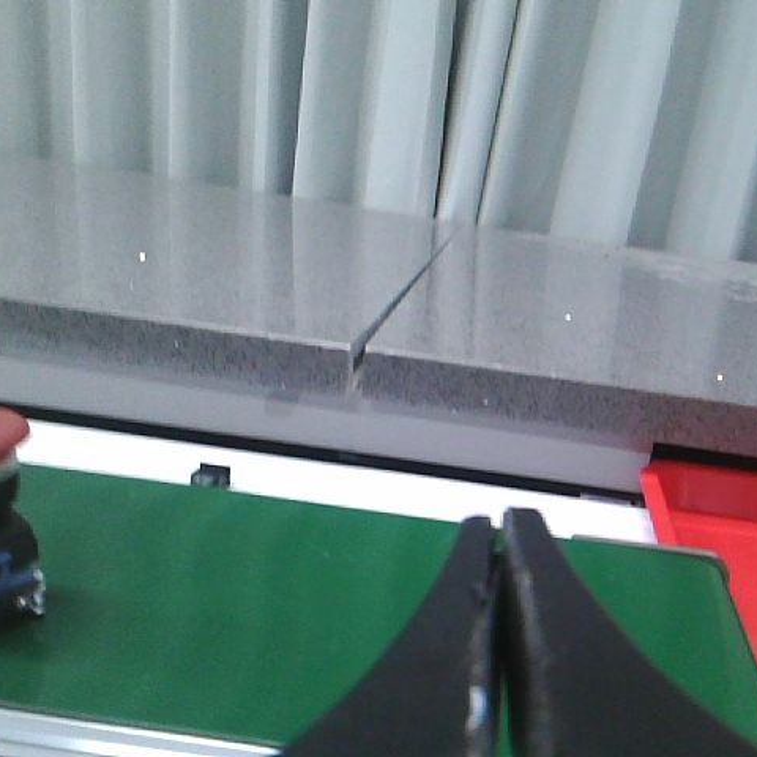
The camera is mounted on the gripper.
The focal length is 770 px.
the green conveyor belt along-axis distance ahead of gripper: 0.15 m
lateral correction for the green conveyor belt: left
